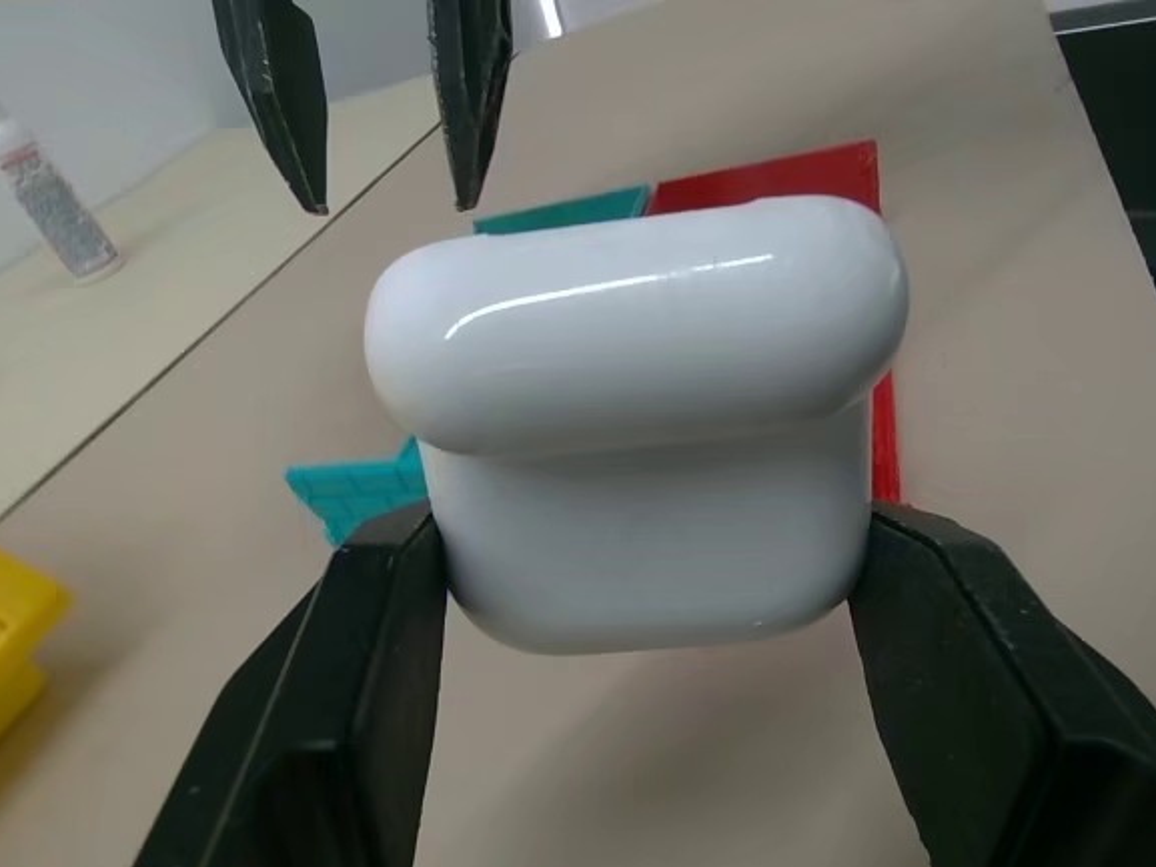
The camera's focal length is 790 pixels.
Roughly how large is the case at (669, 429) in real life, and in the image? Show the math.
Physical size: about 4.7 cm
Edge pixels: (423, 460), (866, 406)
Apparent size = sqrt((866 - 423)^2 + (460 - 406)^2) = 446 px
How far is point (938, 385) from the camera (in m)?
0.190
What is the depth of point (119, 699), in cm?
19.6
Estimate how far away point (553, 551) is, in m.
0.086
